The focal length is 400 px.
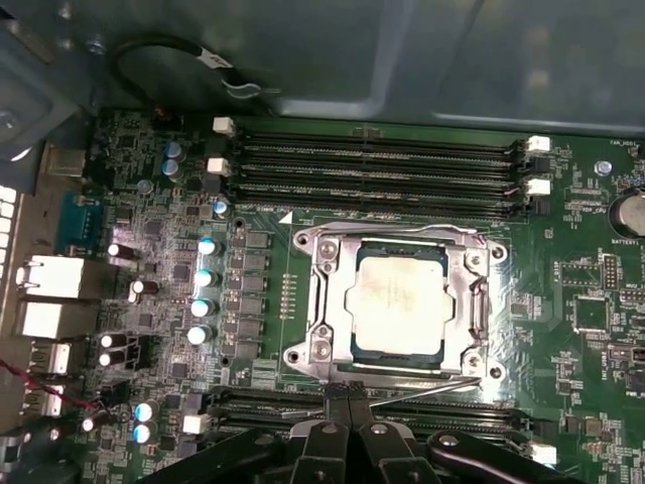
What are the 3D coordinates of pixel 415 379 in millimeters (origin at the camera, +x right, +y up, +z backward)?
(44, -61, -183)

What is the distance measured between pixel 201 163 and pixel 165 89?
1.48 inches

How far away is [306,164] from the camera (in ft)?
0.647

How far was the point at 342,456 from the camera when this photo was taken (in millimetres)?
94

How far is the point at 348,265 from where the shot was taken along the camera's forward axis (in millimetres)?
187

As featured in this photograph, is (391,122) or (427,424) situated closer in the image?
(427,424)

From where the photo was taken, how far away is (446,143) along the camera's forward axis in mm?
197

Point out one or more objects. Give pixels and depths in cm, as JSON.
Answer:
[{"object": "metal-framed socket", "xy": [319, 304], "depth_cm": 18.6}, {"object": "shiny silver square cpu", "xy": [396, 304], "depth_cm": 18.2}, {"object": "green motherboard", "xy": [575, 312], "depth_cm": 18.8}]

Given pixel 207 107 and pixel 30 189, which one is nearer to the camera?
pixel 30 189

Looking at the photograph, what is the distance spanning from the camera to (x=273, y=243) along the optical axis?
0.642ft

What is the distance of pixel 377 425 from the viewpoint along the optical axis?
0.113 m

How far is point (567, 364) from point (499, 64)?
138 mm

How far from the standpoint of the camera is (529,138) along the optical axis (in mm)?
185

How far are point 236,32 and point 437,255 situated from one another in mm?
128

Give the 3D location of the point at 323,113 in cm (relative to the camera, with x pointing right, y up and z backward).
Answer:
(0.1, 6.8, -20.4)

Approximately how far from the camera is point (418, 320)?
0.593 ft

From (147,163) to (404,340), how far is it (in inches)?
6.04
